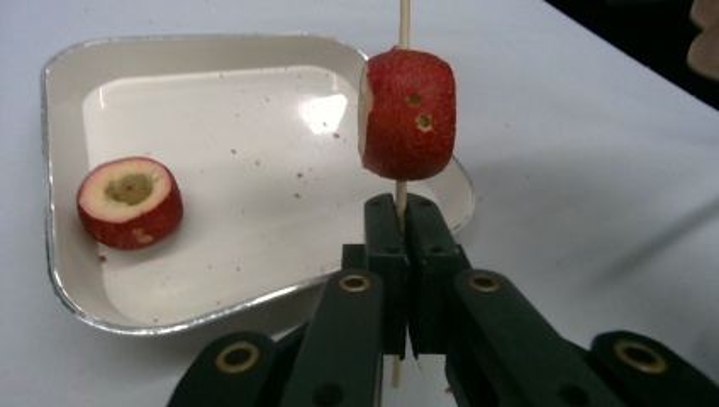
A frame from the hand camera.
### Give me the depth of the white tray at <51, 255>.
The depth is 10.1 centimeters.

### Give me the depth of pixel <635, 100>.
The depth is 30.7 centimeters.

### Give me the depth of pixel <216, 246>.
The depth is 13.2 centimeters.

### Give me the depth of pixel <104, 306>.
The depth is 10.8 centimeters.

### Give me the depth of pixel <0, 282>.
The depth is 11.2 centimeters.

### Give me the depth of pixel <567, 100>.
The depth is 27.9 centimeters.

